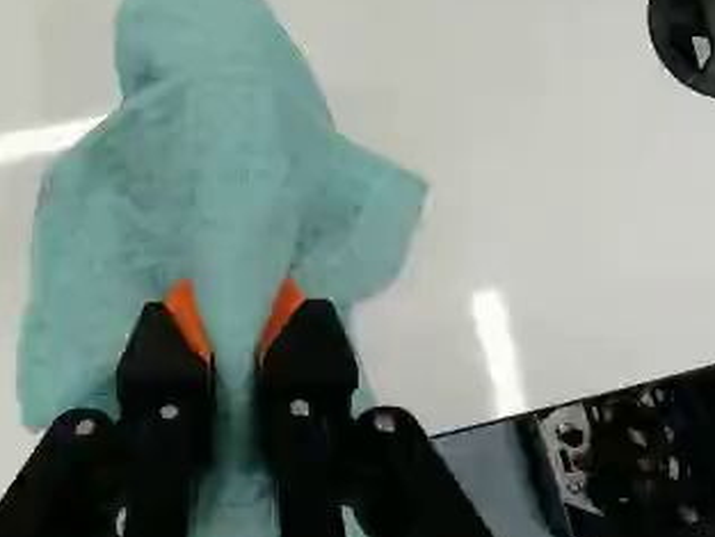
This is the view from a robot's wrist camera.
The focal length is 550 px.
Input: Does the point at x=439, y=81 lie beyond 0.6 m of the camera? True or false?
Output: False
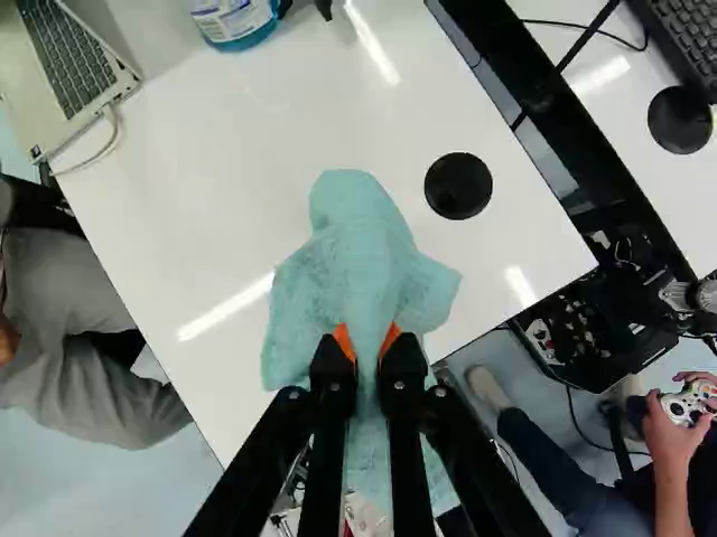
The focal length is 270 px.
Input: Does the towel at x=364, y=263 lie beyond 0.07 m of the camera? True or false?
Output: True
